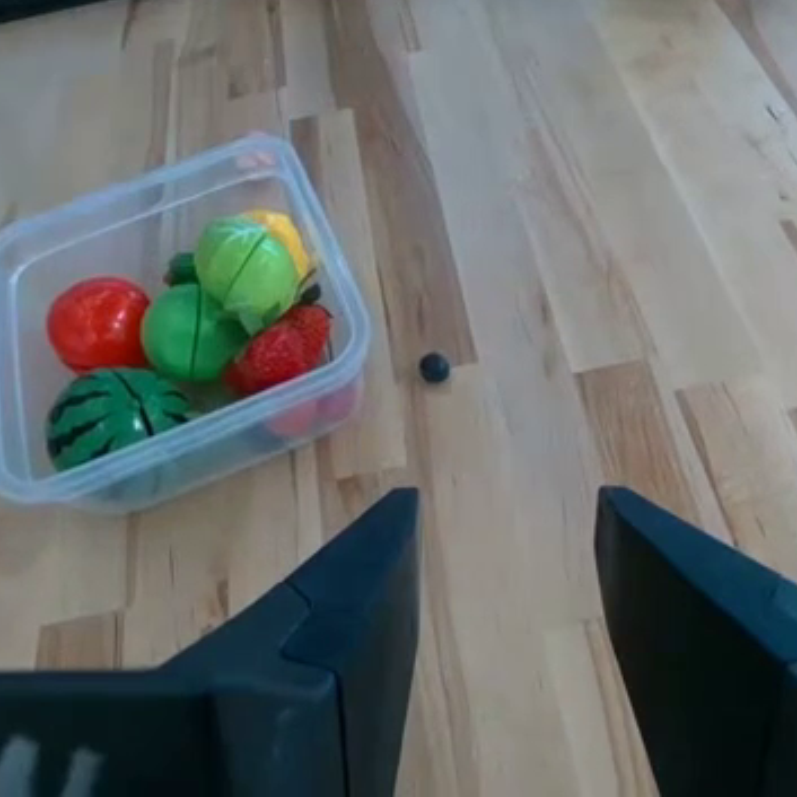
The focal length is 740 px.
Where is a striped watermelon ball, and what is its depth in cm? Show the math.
Location: (120, 405)
Edge pixels: (46, 433), (172, 385)
Size in the image = √((172 − 46)² + (433 − 385)²) = 135 px
Physical size ≈ 5.7 cm
Depth = focal length × physical size / size in the image = 740 × 5.7 / 135 = 31.2 cm
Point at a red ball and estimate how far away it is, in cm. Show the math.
Location: (95, 319)
Edge pixels: (48, 325), (141, 325)
Size in the image = 141 − 48 = 93 px
Physical size ≈ 4.6 cm
Depth = focal length × physical size / size in the image = 740 × 4.6 / 93 = 36.6 cm
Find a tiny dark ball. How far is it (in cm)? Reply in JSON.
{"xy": [436, 364], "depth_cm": 38.0}
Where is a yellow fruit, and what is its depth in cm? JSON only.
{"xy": [281, 224], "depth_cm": 37.1}
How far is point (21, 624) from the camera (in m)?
0.336
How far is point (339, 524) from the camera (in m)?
0.345
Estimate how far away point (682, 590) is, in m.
0.075
